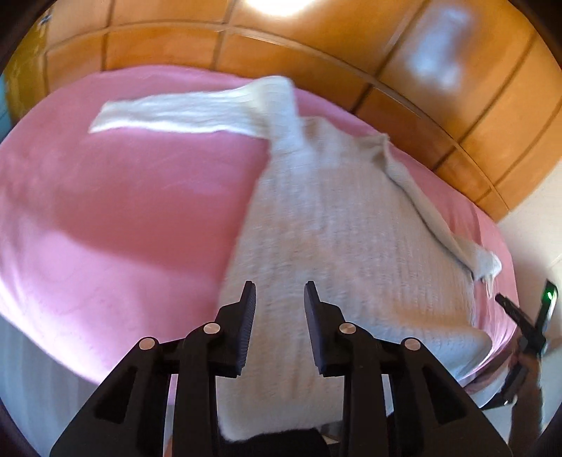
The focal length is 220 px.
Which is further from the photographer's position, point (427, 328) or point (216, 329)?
point (427, 328)

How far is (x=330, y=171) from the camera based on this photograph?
32.5cm

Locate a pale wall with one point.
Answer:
(534, 225)

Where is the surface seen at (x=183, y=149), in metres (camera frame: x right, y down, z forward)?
(-0.137, -0.122, 0.267)

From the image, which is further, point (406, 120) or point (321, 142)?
point (406, 120)

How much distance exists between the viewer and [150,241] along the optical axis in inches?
7.56

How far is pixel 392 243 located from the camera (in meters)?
0.292

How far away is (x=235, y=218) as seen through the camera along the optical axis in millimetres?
241

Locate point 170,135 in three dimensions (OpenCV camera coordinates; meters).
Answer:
(-0.165, -0.149, 0.270)

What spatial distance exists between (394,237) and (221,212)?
0.819 feet

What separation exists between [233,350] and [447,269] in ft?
1.368

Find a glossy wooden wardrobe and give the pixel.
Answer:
(316,42)

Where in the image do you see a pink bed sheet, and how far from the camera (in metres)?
[123,211], 0.196 metres

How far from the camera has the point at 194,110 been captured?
31.5 cm

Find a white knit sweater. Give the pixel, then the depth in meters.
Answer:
[334,225], 0.267 meters

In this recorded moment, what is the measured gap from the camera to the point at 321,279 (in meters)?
0.217

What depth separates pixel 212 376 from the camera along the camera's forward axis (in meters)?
0.054

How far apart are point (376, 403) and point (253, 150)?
0.327 metres

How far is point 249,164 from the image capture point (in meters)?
0.293

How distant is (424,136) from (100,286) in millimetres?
844

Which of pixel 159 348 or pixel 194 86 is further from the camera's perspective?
pixel 194 86
